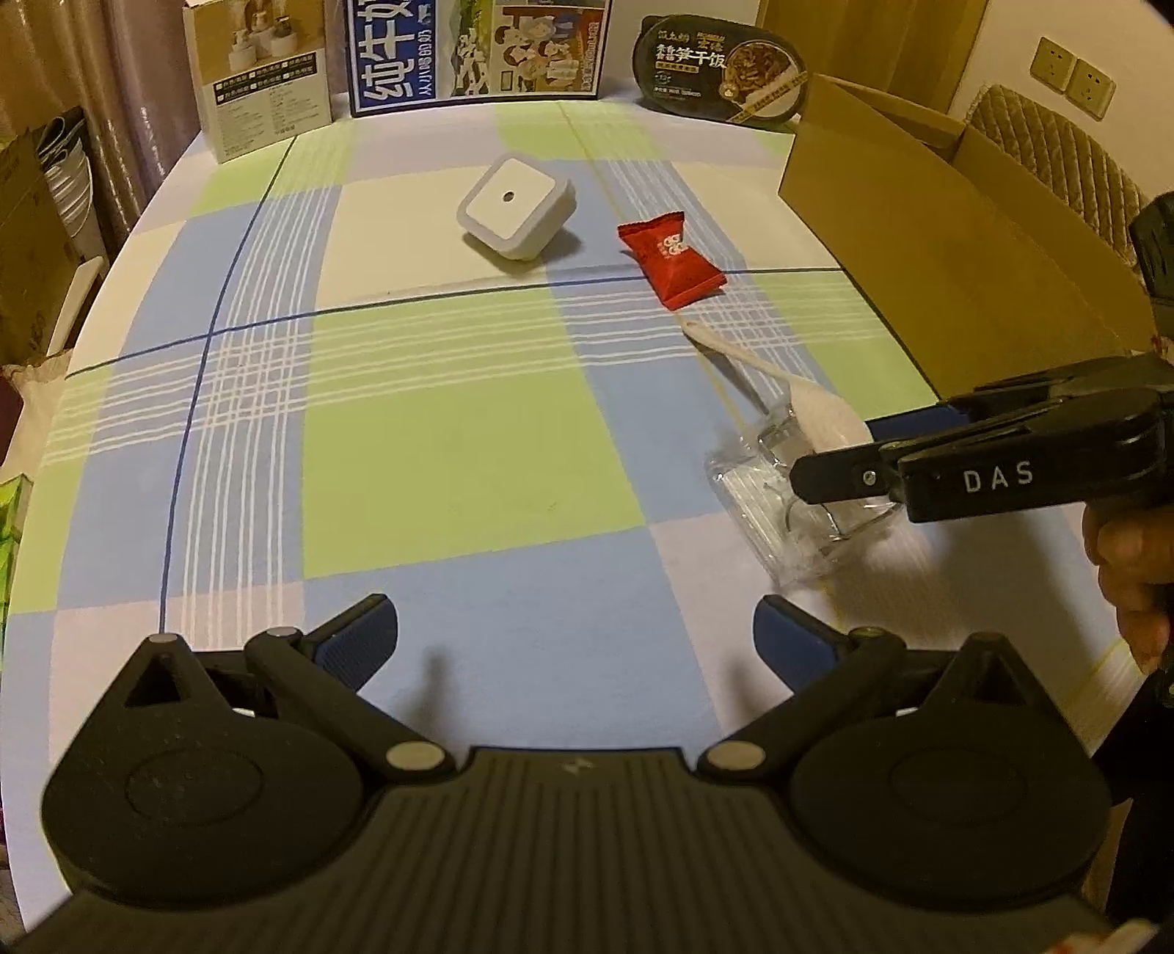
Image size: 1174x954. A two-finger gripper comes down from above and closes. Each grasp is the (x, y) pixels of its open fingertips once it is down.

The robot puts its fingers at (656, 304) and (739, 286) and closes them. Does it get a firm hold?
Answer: No

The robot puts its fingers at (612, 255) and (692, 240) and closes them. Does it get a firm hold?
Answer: Yes

